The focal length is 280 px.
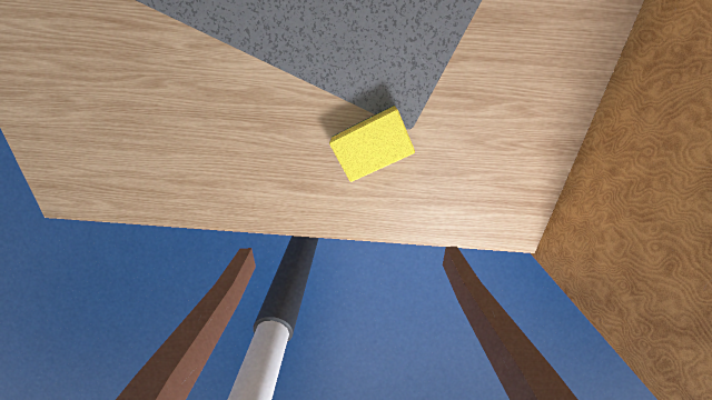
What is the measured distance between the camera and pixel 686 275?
290 mm

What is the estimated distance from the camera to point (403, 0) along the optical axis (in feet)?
1.184

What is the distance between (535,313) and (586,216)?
1711 mm

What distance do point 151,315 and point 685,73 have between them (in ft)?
8.269

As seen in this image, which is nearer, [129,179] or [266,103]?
[266,103]

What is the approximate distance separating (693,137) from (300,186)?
1.616ft

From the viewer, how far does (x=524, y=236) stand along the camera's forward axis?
0.513 meters

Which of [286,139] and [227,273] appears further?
[286,139]

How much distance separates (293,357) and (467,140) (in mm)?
2116

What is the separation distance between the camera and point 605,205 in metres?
0.390

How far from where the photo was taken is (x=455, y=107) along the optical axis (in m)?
0.417

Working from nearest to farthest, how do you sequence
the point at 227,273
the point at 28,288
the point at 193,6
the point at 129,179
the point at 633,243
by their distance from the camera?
the point at 227,273, the point at 633,243, the point at 193,6, the point at 129,179, the point at 28,288

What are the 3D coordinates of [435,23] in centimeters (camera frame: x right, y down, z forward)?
(10.6, -23.6, 37.1)

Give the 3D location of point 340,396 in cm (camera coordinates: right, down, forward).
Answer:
(-12.0, 157.4, 222.4)

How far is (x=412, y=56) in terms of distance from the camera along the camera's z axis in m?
0.389

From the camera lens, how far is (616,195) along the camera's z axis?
37.5 centimetres

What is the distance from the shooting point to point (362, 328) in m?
1.872
